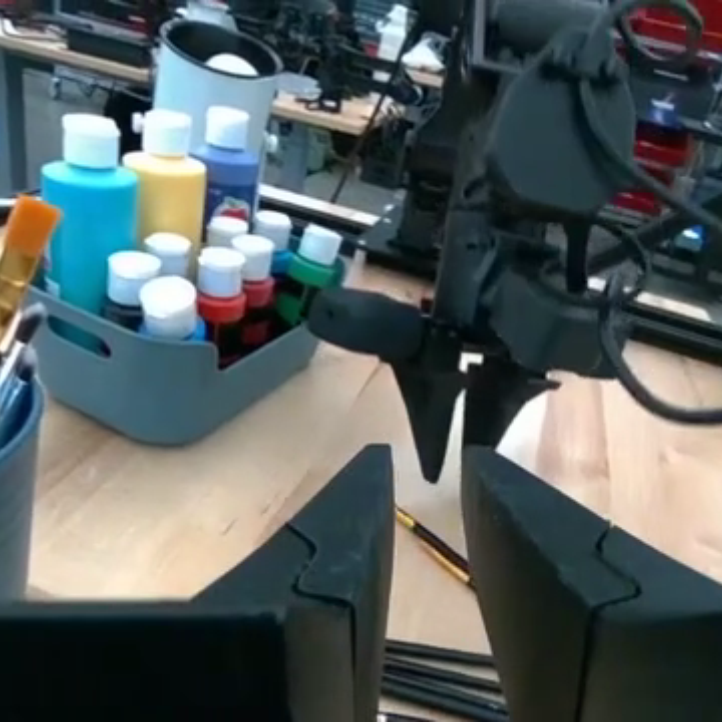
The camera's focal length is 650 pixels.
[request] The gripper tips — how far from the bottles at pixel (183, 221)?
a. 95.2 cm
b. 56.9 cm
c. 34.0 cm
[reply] c
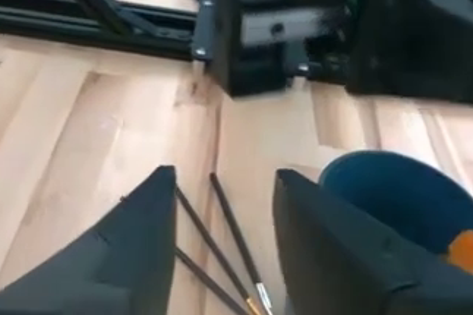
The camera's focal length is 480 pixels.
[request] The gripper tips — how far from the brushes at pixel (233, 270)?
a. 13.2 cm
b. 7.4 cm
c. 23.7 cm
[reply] c
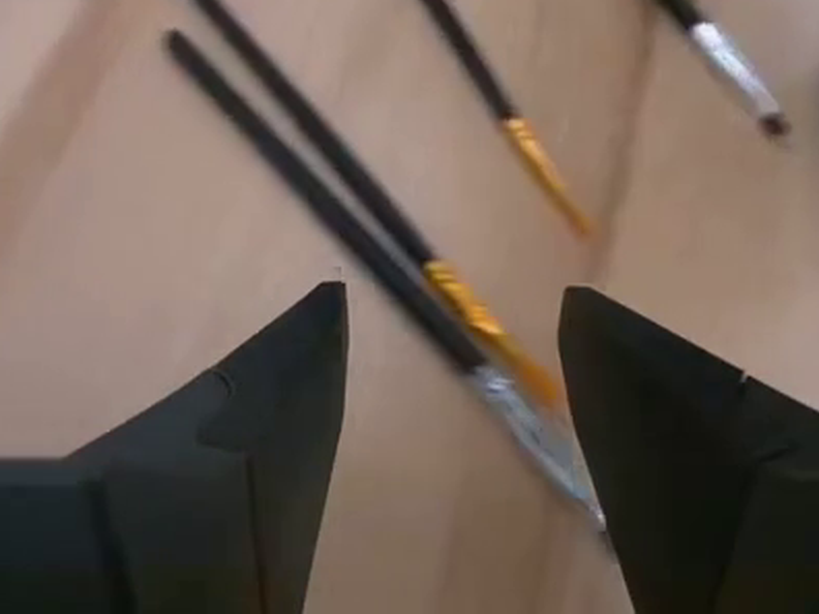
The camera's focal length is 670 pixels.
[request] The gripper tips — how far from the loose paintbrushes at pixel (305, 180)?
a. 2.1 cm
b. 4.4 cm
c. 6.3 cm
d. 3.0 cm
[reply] c
